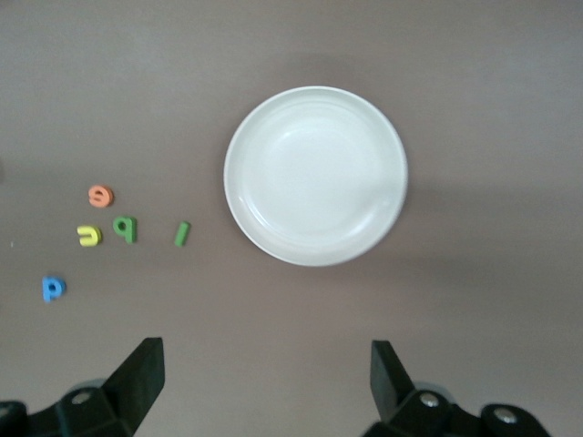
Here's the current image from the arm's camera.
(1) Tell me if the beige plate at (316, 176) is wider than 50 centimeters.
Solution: no
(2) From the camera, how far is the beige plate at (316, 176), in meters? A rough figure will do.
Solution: approx. 0.40 meters
